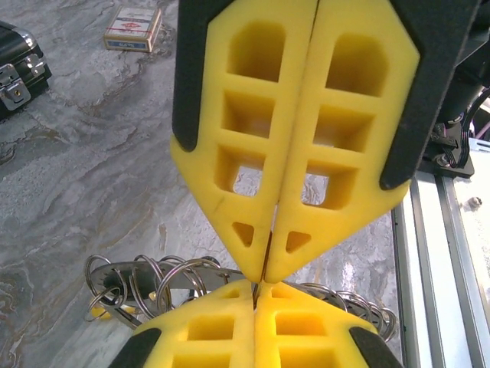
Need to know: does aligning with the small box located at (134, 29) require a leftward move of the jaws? yes
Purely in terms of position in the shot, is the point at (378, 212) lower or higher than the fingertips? higher
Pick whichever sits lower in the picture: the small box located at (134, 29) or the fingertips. the fingertips
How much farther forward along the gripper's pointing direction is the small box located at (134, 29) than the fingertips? 374mm
